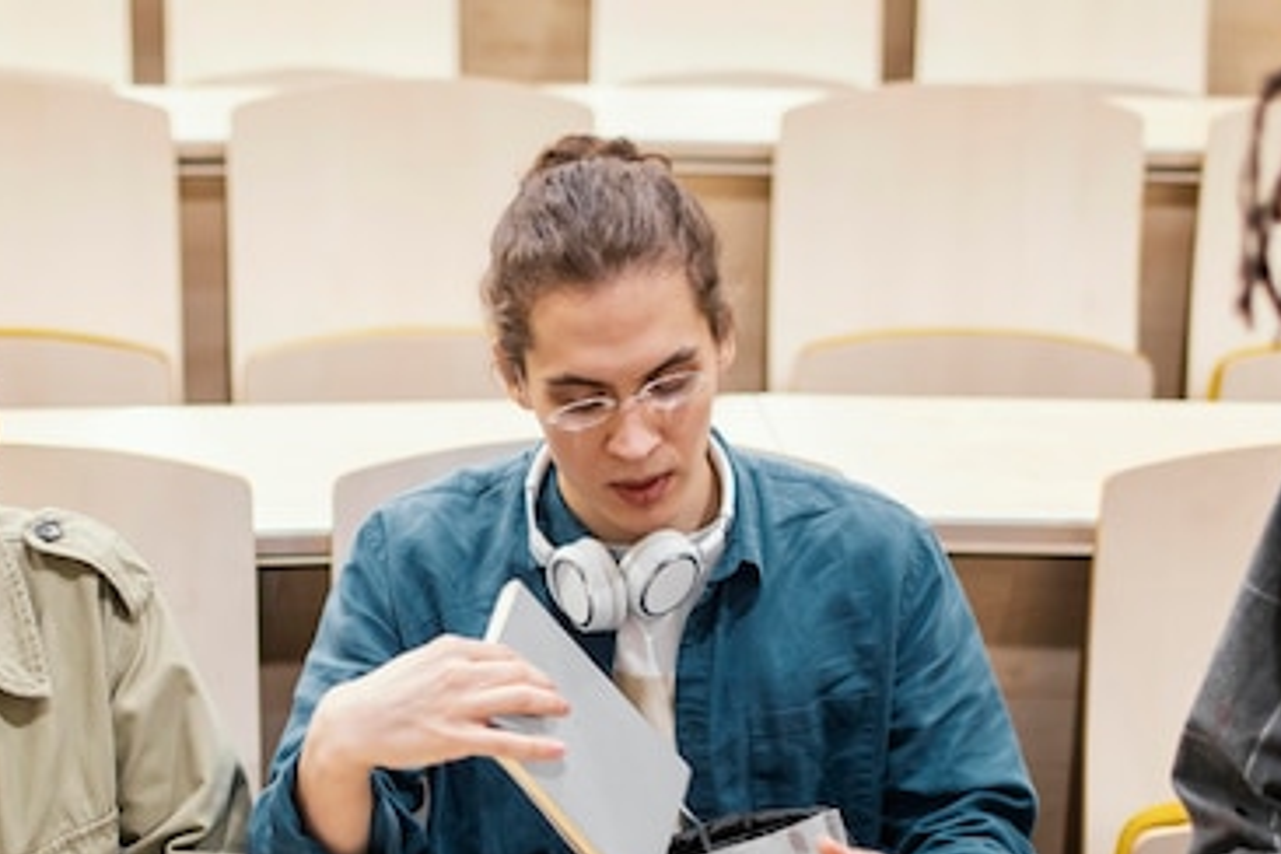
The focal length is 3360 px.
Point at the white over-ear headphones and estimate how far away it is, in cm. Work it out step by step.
Position in the image: (635, 568)
Opposite edges: (544, 575), (726, 540)
Span in pixels = sqrt((726 - 544)^2 + (575 - 540)^2) = 185 px
Real span: about 12.2 cm
Distance from the camera = focal length * real span / span in pixels = 3360 * 12.2 / 185 = 221.6 cm
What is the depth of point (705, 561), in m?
2.219
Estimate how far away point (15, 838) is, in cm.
216.3
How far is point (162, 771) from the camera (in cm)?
221.1
